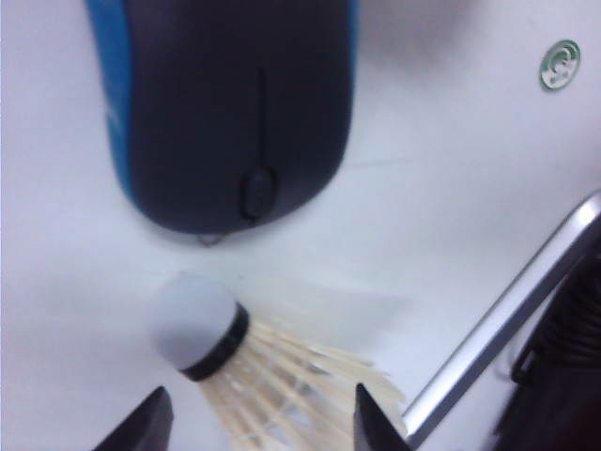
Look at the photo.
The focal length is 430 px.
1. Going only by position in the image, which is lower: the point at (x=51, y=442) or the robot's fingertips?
the point at (x=51, y=442)
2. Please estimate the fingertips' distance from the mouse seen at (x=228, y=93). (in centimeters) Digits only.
6.4
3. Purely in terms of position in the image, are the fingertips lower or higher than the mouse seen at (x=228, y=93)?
lower
